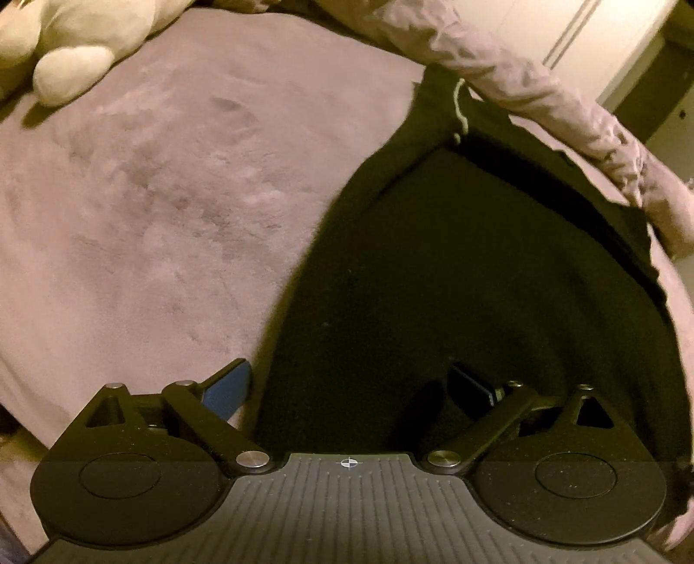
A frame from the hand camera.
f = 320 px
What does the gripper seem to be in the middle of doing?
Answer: It seems to be handling or folding a piece of dark clothing laid out on a bed.
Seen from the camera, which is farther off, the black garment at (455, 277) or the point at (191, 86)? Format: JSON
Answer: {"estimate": "point at (191, 86)"}
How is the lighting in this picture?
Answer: The lighting is dim and warm, so the dark areas show little detail.
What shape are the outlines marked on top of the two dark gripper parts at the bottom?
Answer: They are rounded outlines, roughly oval as seen from this angle.
